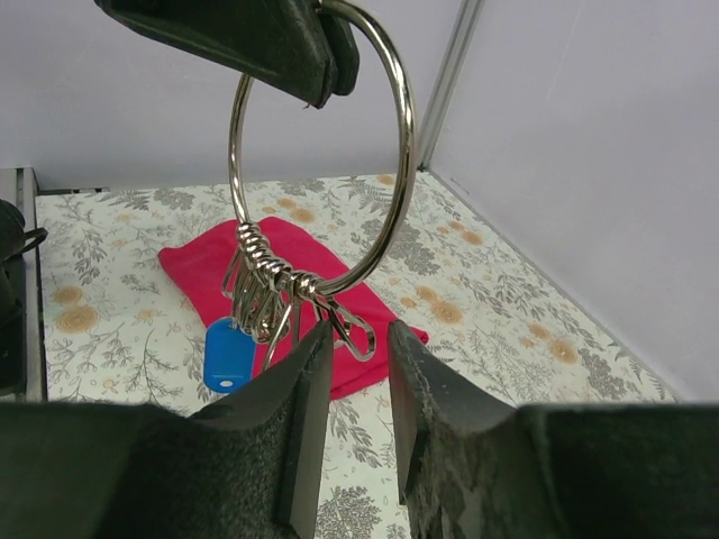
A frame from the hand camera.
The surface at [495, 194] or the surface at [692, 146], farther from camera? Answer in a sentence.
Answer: The surface at [495, 194] is further.
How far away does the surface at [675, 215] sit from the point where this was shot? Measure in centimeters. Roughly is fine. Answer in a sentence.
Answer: Its depth is about 59 cm.
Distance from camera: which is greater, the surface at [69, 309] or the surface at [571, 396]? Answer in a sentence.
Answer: It would be the surface at [571, 396].
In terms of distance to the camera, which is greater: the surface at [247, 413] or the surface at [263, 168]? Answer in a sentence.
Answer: The surface at [263, 168] is further away.
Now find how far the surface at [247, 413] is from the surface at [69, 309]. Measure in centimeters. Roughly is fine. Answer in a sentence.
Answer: It comes to 51 cm.
